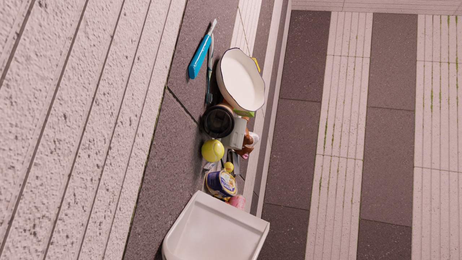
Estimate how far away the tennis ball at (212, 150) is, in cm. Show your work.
Edges: (201, 150), (224, 150)
Real span parallel to the image plane ~ 6.7 cm
Apparent span = 224 - 201 = 23 px
Focal length ~ 330 px
Depth = focal length * real span / apparent span = 330 * 6.7 / 23 = 96.1 cm
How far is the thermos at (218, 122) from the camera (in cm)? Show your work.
Edges: (220, 103), (220, 138)
Real span parallel to the image plane ~ 10.1 cm
Apparent span = 138 - 103 = 35 px
Depth = focal length * real span / apparent span = 330 * 10.1 / 35 = 95.2 cm
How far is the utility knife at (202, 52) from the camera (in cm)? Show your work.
Edges: (216, 19), (189, 78)
Real span parallel to the image plane ~ 16.3 cm
Apparent span = sqrt((216 - 189)**2 + (78 - 19)**2) = 65 px
Depth = focal length * real span / apparent span = 330 * 16.3 / 65 = 82.8 cm
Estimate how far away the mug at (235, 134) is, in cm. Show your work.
Edges: (236, 117), (229, 148)
Real span parallel to the image plane ~ 11.0 cm
Apparent span = sqrt((236 - 229)**2 + (148 - 117)**2) = 32 px
Depth = focal length * real span / apparent span = 330 * 11.0 / 32 = 113.4 cm
